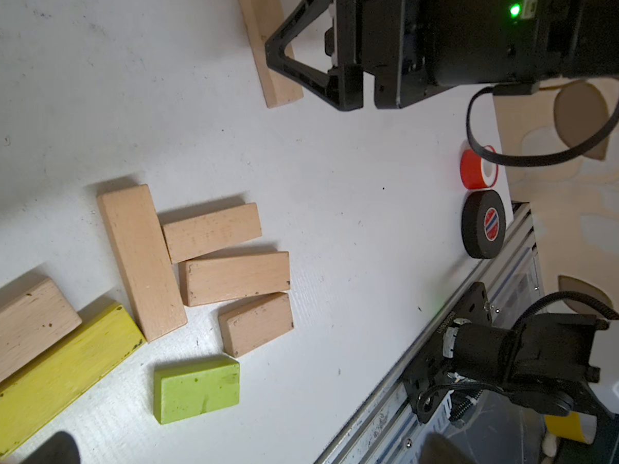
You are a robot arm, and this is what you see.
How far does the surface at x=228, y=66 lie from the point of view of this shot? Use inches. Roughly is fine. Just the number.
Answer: 10
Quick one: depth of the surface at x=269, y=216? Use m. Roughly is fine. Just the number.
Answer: 0.28
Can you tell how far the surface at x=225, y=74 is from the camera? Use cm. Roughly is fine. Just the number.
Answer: 26
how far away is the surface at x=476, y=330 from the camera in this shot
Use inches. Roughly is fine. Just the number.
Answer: 17
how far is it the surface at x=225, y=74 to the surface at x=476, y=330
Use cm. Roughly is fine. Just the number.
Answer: 38
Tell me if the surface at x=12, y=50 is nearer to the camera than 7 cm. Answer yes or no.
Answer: No.
